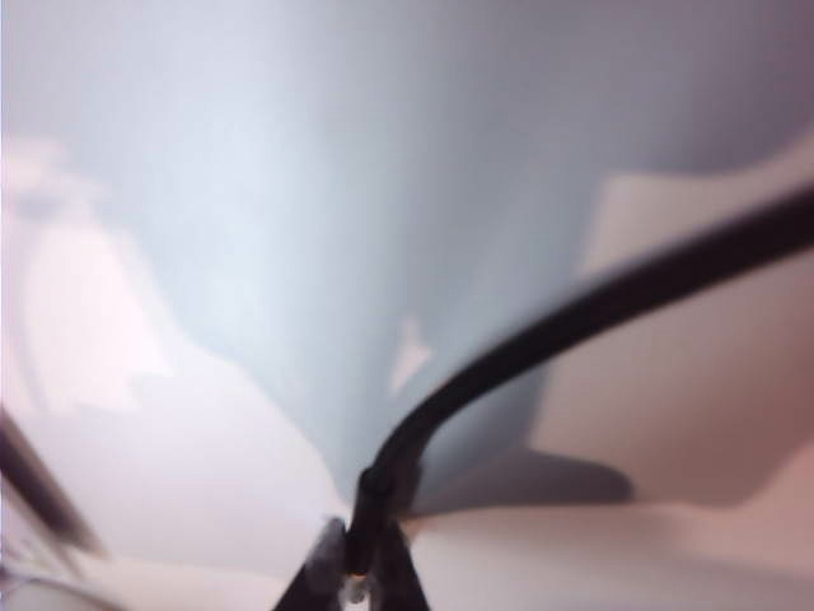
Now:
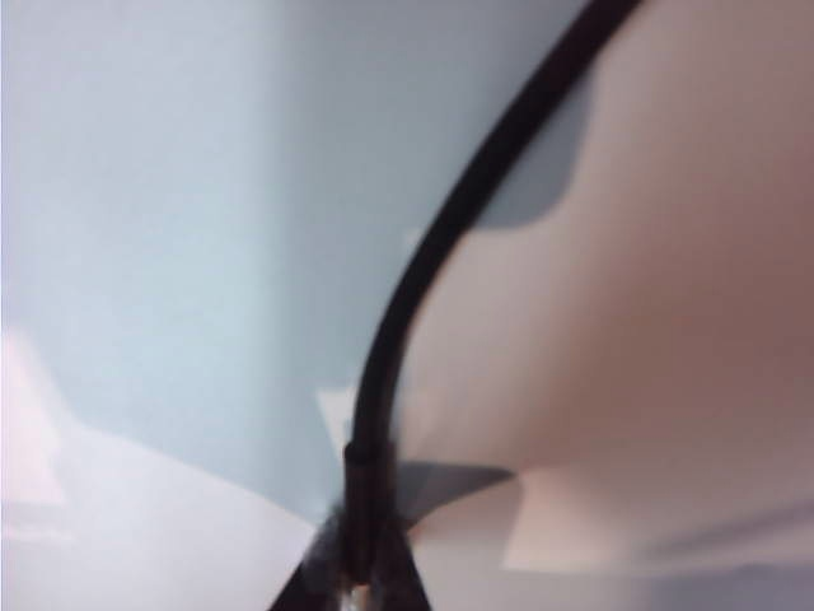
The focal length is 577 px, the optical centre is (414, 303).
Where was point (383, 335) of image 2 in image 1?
moved
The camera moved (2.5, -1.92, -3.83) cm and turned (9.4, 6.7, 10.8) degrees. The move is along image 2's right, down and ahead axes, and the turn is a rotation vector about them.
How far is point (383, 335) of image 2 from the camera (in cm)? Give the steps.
Same point in image 1: it moved, so can't triangulate
Estimated depth ≈ 8.3 cm
